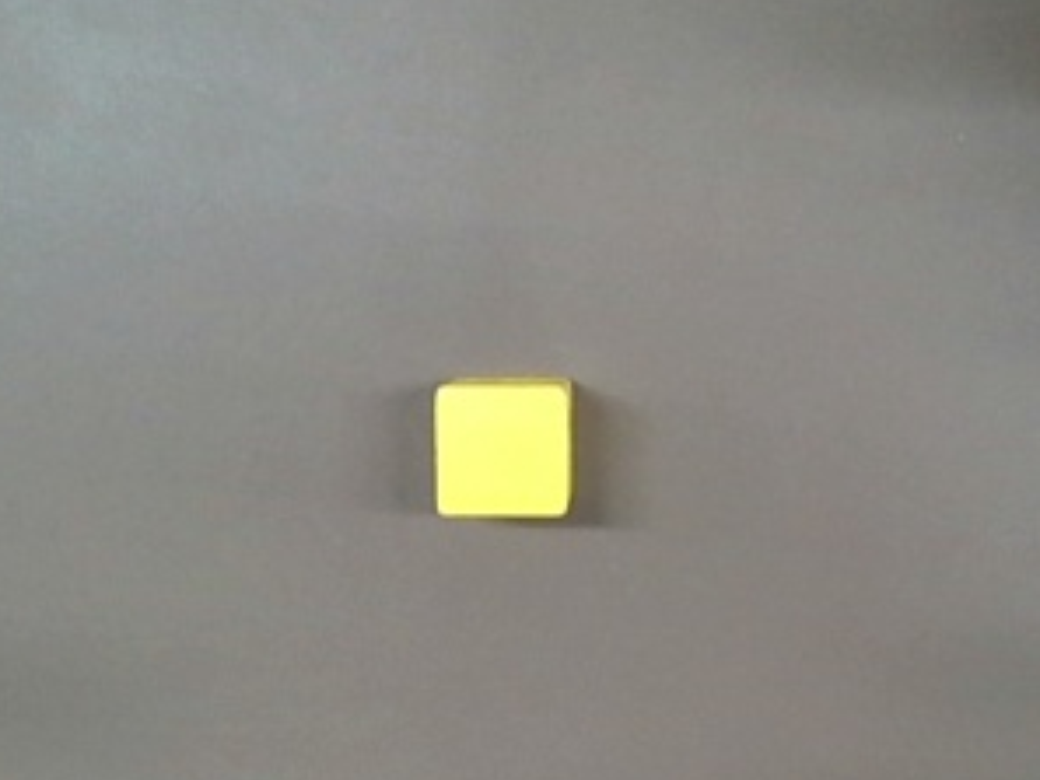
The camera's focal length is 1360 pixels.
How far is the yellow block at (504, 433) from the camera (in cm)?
52.0
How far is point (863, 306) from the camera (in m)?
0.540
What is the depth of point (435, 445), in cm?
51.5
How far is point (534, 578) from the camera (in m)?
0.565
